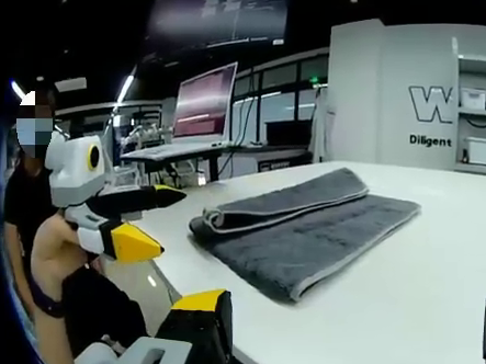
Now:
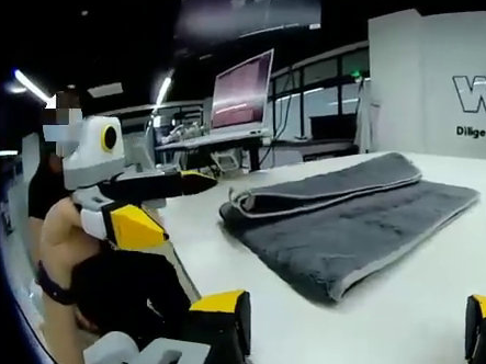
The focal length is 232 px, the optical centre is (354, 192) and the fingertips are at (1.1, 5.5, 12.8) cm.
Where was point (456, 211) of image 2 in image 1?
[397, 224]
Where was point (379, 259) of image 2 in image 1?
[325, 268]
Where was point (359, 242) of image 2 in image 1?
[310, 254]
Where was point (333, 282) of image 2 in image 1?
[292, 286]
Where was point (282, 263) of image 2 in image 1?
[250, 271]
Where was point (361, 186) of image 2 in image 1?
[313, 202]
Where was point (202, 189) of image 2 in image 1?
[172, 202]
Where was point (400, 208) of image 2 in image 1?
[346, 222]
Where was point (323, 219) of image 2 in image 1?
[280, 233]
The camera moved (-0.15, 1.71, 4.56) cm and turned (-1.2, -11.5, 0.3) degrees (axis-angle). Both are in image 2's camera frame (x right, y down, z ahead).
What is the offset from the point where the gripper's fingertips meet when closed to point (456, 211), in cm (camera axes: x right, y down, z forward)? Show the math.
In image 1: (397, 224)
Lens distortion: small
With the camera's turn undone = (397, 224) rotated by (1.2, 11.5, -0.3) degrees = (448, 220)
Disparity in y = 220 − 211 = 9 px, too small to triangulate
Depth by eye ≈ 29.0 cm
Right of the camera ≈ 13.7 cm
Down from the camera ≈ 2.5 cm
From the fingertips = (right, down, depth) − fingertips = (13.7, 2.5, 29.0) − (1.1, 5.5, 12.8) = (12.6, -3.0, 16.2) cm
Between the fingers? no
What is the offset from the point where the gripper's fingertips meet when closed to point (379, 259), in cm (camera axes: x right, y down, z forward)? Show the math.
In image 1: (325, 268)
Lens distortion: small
With the camera's turn undone = (325, 268) rotated by (1.2, 11.5, -0.3) degrees = (372, 262)
Disparity in x = 372 − 379 = -7 px, too small to triangulate
Depth by eye ≈ 17.2 cm
Right of the camera = (x − centre x) × depth ÷ focal length = (379 − 354) × 17.2 ÷ 232 = 1.9 cm
Down from the camera = (y − centre y) × depth ÷ focal length = (259 − 192) × 17.2 ÷ 232 = 5.0 cm
From the fingertips = (right, down, depth) − fingertips = (1.9, 5.0, 17.2) − (1.1, 5.5, 12.8) = (0.8, -0.5, 4.4) cm
Between the fingers? no
